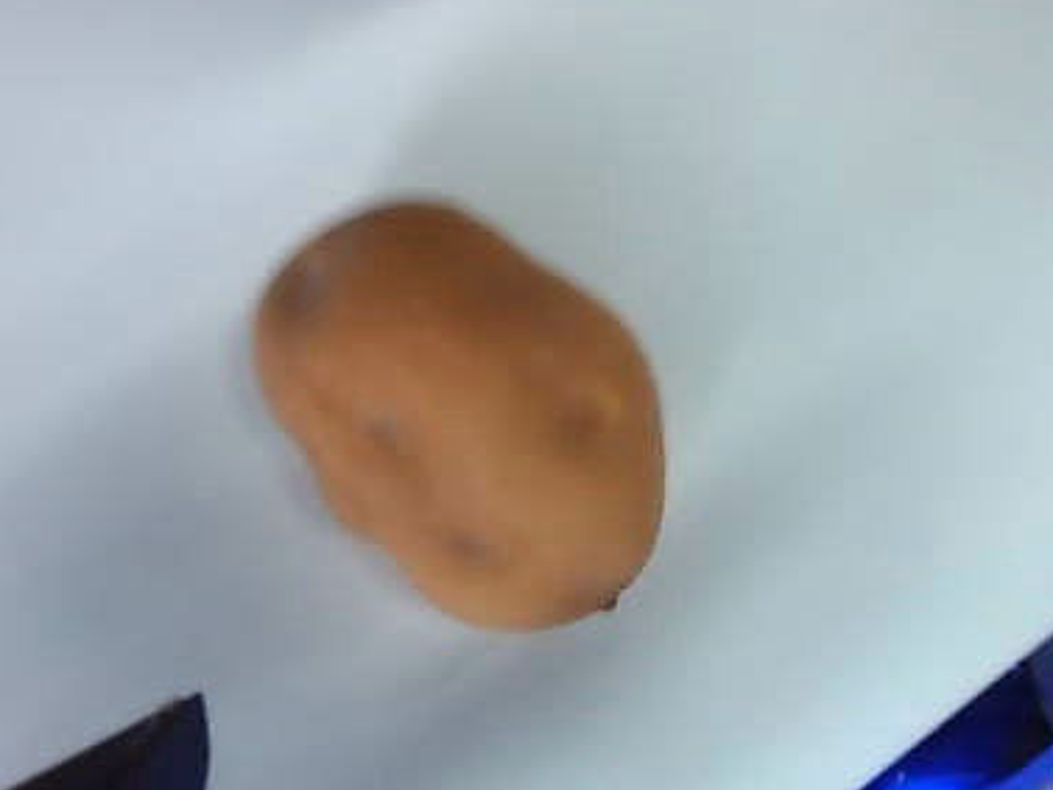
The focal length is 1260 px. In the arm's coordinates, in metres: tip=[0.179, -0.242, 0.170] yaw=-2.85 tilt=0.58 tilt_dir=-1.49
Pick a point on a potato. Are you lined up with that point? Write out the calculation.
Potato: pixel (467, 400)
Where the gripper would land: (554, 740)
Offset right in the image ≈ -0.018 m
Offset up in the image ≈ 0.057 m
Image right, in the arm's axes = (cos(yaw), sin(yaw)) = (cos(-2.85), sin(-2.85)) = (-0.958, -0.287)
Image up, in the arm's axes = (-sin(yaw), cos(yaw)) = (0.287, -0.958)
Move = offset right × image right + offset up × image up = -0.018 × (-0.958, -0.287) + 0.057 × (0.287, -0.958) = (0.034, -0.049) m
Goal = tip + move = (0.179, -0.242) + (0.034, -0.049) = (0.213, -0.291) m
Distance to move = √(0.034² + (-0.049)²) = 0.060 m
Lined up (within 0.02 m)? 0.060 ≥ 0.02, so no
